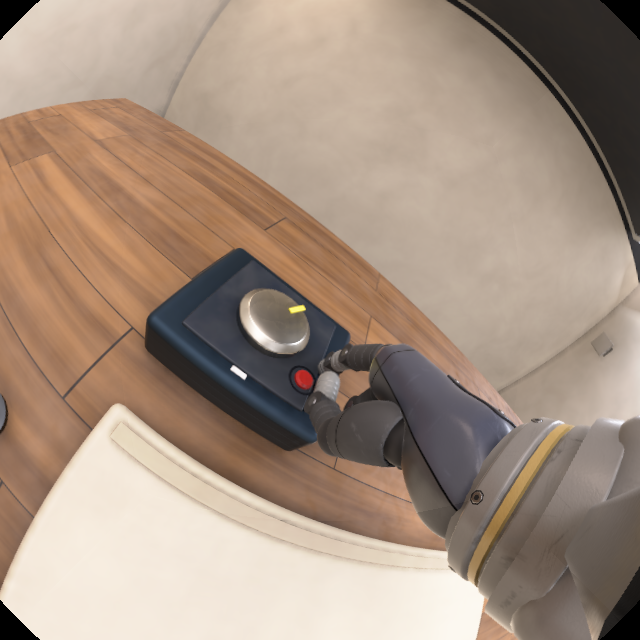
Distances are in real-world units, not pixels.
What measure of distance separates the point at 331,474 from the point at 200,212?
14.73 inches

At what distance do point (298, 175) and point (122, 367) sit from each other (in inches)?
66.76

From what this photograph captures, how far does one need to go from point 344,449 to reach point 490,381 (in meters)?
2.576

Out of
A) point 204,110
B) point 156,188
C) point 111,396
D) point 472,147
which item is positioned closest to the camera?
point 111,396

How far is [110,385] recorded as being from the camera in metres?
0.146

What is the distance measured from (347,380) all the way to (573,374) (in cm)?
238.6

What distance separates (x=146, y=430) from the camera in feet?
0.426

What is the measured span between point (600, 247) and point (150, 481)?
8.173 ft

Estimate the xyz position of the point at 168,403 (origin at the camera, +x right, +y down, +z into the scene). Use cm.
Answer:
(-12.0, 6.6, 17.1)

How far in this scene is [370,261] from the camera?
175.3 centimetres

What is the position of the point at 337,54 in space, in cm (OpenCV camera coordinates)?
(10.7, -162.3, 95.9)

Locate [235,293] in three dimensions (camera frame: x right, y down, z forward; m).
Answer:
(-0.072, -0.022, 0.208)

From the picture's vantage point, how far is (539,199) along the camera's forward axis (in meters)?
1.101

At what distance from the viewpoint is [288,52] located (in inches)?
39.14

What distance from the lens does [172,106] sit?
133.1 centimetres

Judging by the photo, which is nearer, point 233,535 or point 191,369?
point 233,535

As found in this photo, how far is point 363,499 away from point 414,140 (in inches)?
66.06

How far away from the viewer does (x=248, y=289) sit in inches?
8.66

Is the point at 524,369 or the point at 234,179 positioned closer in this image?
the point at 234,179

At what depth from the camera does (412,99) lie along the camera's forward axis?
1042 millimetres

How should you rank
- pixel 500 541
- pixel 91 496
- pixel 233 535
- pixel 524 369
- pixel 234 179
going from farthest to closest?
1. pixel 524 369
2. pixel 234 179
3. pixel 233 535
4. pixel 91 496
5. pixel 500 541

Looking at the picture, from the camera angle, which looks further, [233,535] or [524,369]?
[524,369]

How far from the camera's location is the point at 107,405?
13.7 centimetres
